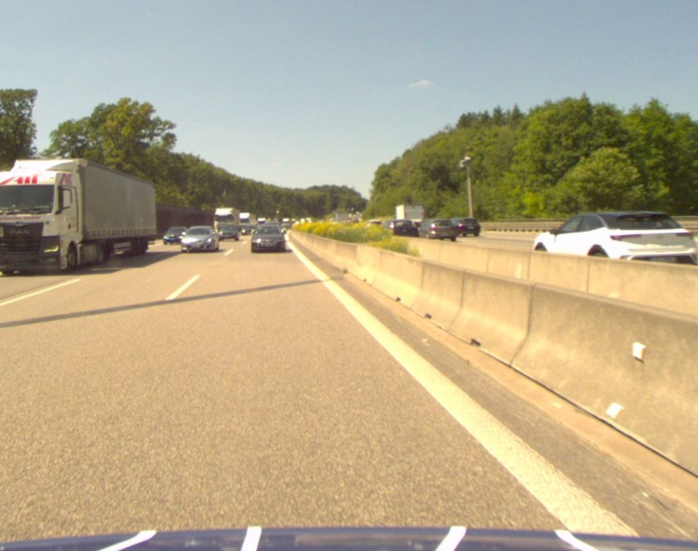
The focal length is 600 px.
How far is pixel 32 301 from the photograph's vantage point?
1272cm

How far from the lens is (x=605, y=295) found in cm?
879

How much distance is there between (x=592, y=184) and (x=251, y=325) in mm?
43463

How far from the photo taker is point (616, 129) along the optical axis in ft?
181

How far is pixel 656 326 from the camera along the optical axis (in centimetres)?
768

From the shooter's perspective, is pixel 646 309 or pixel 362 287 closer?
pixel 646 309

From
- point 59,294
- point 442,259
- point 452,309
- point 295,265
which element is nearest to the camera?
point 452,309

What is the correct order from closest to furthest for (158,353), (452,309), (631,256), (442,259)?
(158,353)
(452,309)
(631,256)
(442,259)

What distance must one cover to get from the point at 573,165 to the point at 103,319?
51308 millimetres

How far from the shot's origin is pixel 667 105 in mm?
84116

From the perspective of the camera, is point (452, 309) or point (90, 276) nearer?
point (452, 309)

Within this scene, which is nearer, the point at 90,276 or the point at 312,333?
the point at 312,333

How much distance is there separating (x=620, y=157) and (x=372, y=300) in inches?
1698

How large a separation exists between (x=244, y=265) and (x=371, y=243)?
4.92 metres

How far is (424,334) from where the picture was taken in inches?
335

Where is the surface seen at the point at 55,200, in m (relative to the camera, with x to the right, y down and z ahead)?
(-9.95, -2.50, 18.78)

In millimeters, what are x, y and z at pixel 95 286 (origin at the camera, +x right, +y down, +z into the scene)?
(-6957, 324, 15514)

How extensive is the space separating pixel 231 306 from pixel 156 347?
12.7 feet

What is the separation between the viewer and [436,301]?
29.0ft

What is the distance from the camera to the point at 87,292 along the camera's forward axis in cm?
1450

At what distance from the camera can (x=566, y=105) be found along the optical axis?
58.7 m

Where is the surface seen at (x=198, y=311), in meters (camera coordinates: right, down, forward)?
(-2.95, 0.68, 11.23)

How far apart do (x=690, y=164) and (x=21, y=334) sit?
88.5m
